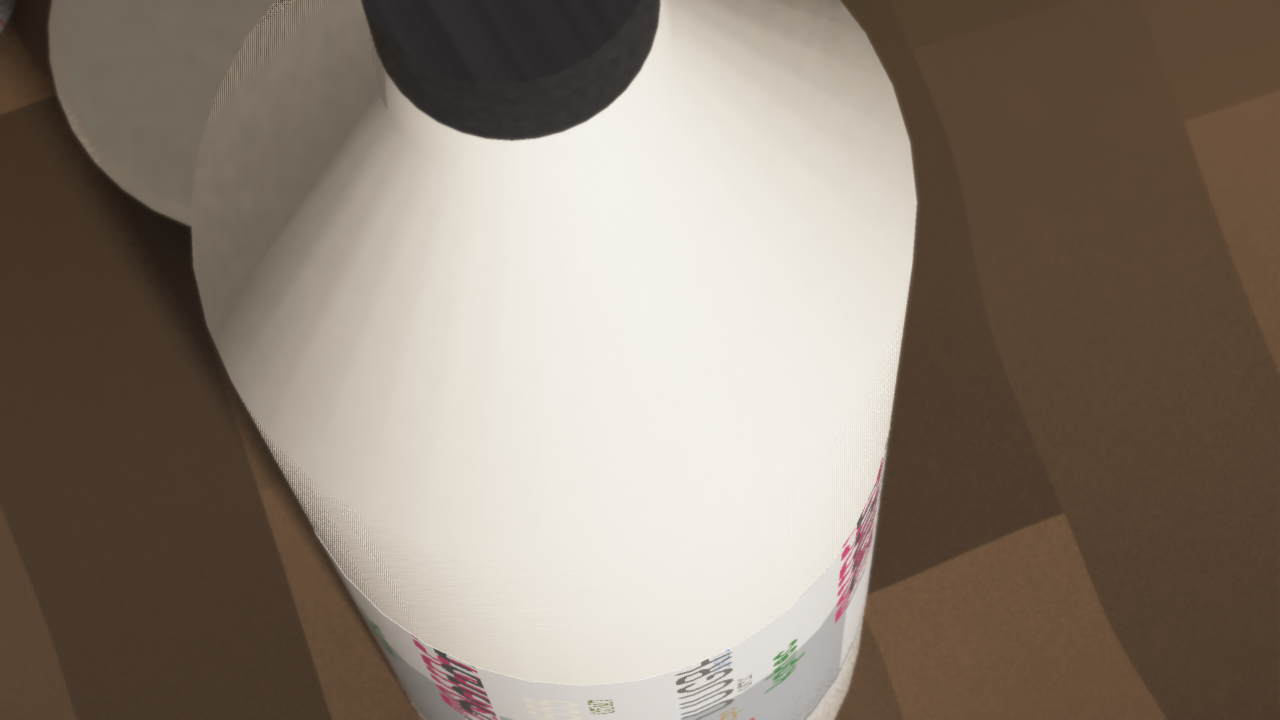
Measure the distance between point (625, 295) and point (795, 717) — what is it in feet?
0.69

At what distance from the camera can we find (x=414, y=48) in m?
0.32

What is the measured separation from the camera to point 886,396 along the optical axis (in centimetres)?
42.1

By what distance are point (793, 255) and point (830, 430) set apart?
0.03m

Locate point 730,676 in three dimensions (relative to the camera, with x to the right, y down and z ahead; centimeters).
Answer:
(1.3, 4.6, 47.8)

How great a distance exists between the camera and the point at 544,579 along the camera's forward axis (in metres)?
0.39

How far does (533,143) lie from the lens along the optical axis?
1.092 ft

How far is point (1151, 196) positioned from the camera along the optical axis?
2.096 feet

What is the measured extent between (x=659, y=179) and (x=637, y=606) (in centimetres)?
8.3

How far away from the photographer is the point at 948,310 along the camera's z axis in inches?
24.94

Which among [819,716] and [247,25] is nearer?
[819,716]

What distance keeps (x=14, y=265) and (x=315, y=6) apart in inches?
11.09

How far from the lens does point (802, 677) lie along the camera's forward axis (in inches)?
20.55

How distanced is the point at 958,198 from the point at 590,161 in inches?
12.09

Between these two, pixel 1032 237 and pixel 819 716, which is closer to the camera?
pixel 819 716

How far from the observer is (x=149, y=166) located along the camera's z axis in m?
0.63

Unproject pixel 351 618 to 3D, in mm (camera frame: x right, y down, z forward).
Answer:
(-55, 49, 621)

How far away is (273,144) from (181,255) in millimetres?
275

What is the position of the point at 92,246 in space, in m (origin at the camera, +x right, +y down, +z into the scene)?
(-0.108, -0.022, 0.644)

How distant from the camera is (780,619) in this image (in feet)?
1.52
